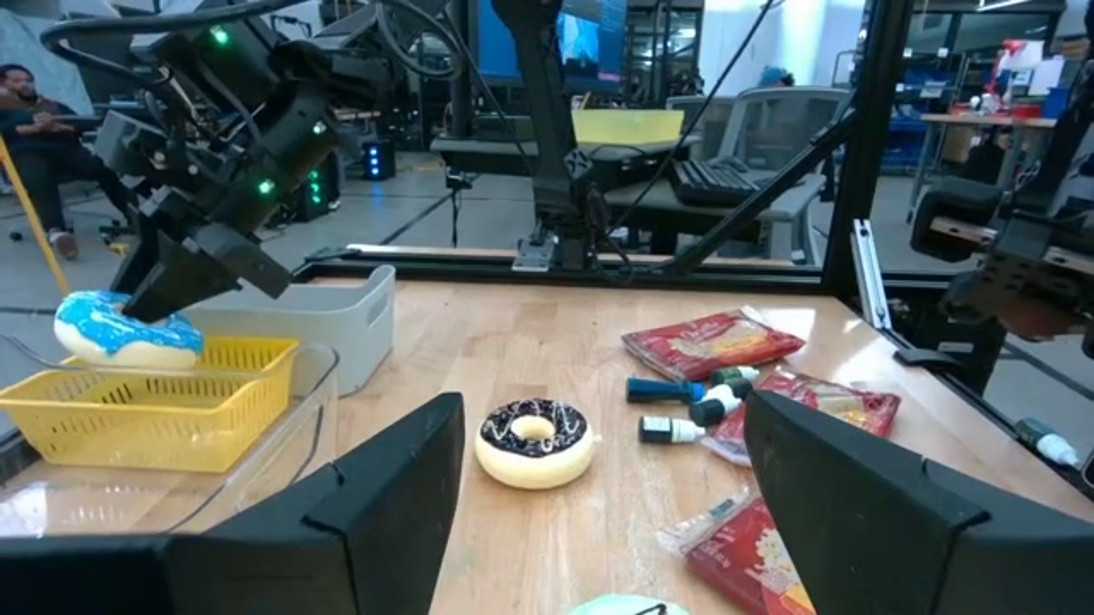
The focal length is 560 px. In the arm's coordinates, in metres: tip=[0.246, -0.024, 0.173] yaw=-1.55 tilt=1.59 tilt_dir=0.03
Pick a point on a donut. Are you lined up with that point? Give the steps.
Donut: pixel (125, 328)
Spot straight below the gripper: below the image
Gap right in the image ≈ -0.293 m
Gap up in the image ≈ 0.241 m
Image right, in the arm's axes = (cos(yaw), sin(yaw)) = (cos(-1.55), sin(-1.55)) = (0.021, -1.000)
Image up, in the arm's axes = (-sin(yaw), cos(yaw)) = (1.000, 0.021)
Move = gap right * image right + gap up * image up = -0.293 * (0.021, -1.000) + 0.241 * (1.000, 0.021) = (0.235, 0.298) m
New position = tip + move = (0.246, -0.024) + (0.235, 0.298) = (0.481, 0.274) m
Distance to move = sqrt(0.235^2 + 0.298^2) = 0.380 m
Lined up (within 0.02 m)? 0.380 >= 0.02, so no
